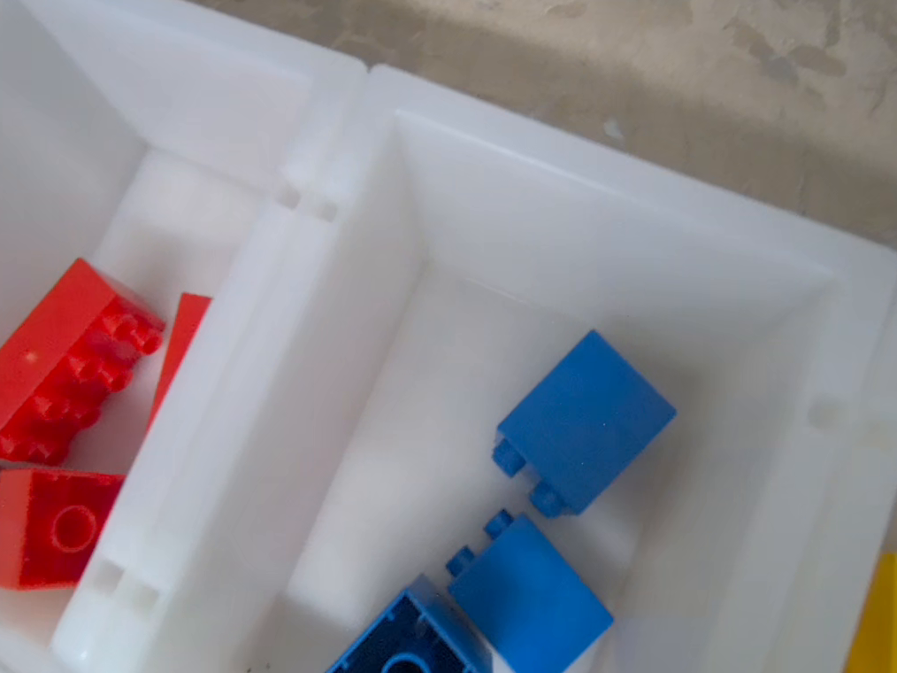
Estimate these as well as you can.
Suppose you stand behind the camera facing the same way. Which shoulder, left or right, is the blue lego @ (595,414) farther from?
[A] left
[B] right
[A]
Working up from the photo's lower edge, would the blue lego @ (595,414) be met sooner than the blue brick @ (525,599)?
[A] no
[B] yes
[A]
